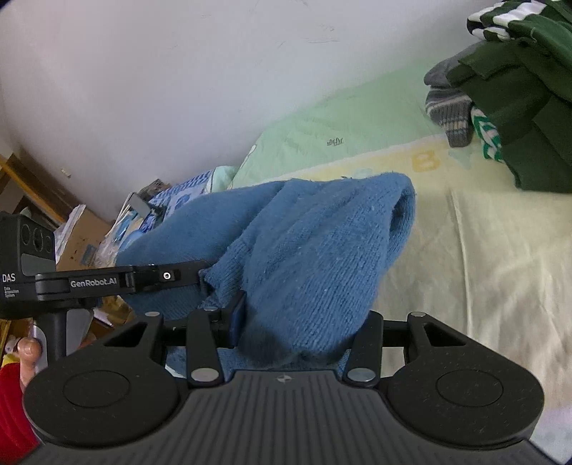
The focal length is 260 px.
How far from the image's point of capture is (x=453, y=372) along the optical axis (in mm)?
52

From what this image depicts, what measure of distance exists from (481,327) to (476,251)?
6.5 cm

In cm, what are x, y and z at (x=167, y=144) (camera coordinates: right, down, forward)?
(-37.6, -29.4, 77.0)

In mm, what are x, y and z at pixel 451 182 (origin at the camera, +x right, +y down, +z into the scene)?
(169, -54, 230)

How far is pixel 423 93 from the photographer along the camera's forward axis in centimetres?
32.9

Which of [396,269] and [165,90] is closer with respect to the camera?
[396,269]

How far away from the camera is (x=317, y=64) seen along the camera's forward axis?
0.440m

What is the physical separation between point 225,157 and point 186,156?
153mm

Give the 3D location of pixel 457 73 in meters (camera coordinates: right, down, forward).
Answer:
(0.201, -0.190, 0.220)

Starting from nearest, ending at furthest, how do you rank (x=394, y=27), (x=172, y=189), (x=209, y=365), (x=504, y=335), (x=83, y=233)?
(x=209, y=365) < (x=504, y=335) < (x=394, y=27) < (x=172, y=189) < (x=83, y=233)

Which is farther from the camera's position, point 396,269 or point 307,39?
point 307,39

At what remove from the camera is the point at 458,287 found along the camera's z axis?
17.3 centimetres

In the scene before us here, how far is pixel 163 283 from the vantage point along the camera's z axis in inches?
5.78

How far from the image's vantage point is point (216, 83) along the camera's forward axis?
1.784 feet

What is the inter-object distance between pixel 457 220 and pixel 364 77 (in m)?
0.367

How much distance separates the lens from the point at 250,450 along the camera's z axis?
3.7 cm

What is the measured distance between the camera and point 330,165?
0.371m

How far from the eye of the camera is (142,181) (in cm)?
100.2

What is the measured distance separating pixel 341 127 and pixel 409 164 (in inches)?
6.91

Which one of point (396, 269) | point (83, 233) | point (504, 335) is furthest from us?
point (83, 233)

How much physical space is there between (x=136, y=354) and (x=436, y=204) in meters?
0.260

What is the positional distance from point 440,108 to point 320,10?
0.922 ft

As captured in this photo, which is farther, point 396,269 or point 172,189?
point 172,189
